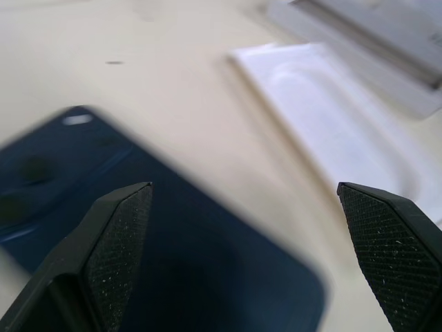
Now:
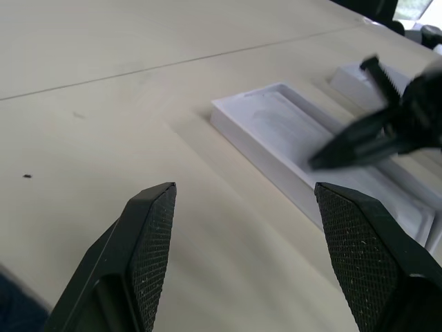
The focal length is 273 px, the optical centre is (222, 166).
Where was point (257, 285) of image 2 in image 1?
[312, 164]
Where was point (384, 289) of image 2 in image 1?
on the gripper
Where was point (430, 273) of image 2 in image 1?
on the gripper
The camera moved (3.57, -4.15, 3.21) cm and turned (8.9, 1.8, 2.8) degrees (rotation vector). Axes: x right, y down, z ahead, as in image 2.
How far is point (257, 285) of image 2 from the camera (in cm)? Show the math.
Same point in image 1: (312, 164)
Lens distortion: small
Without the rotation = (312, 164) rotated by (-8.9, -1.8, -2.8) degrees = (304, 202)
Parallax in y = 202 - 285 = -83 px
Pixels from centre = 202 - 166 = 36 px
Depth = (focal length * move down - pixels from centre * move ahead) / parallax = (273 * (-4.15) - 36 * 3.21) / (-83) = (-1132.95 - 115.56) / (-83) = -1248.51 / (-83) = 15.0 cm
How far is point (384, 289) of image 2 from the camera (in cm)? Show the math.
Same point in image 1: it moves with the camera, so can't triangulate
Depth ~ 6.2 cm
